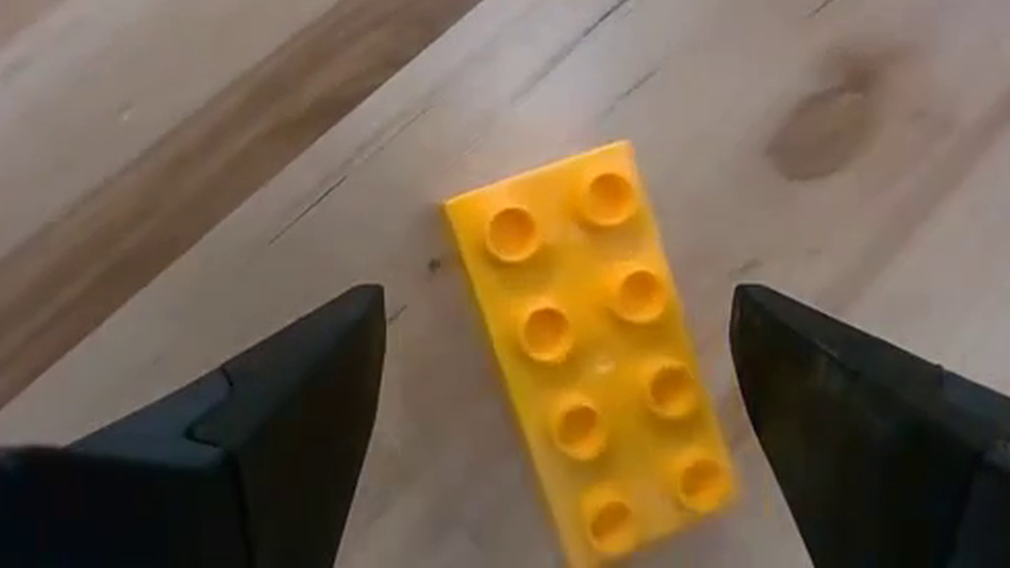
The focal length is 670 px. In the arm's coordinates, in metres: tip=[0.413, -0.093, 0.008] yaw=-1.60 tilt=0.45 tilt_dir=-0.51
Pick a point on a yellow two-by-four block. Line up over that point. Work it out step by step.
Yellow two-by-four block: at (593, 350)
Where the gripper would land: (566, 319)
Gap right in the picture ~ 0.004 m
Gap up in the picture ~ -0.005 m
Picture right, in the arm's axes = (cos(yaw), sin(yaw)) = (cos(-1.60), sin(-1.60)) = (-0.029, -1.000)
Picture up, in the arm's axes = (-sin(yaw), cos(yaw)) = (1.000, -0.029)
Move = gap right * picture right + gap up * picture up = 0.004 * (-0.029, -1.000) + (-0.005) * (1.000, -0.029) = (-0.005, -0.004) m
New position = tip + move = (0.413, -0.093) + (-0.005, -0.004) = (0.408, -0.097) m
Distance to move = sqrt((-0.005)**2 + (-0.004)**2) = 0.006 m
Lined up to begin with (within 0.02 m)? 0.006 < 0.02, so yes
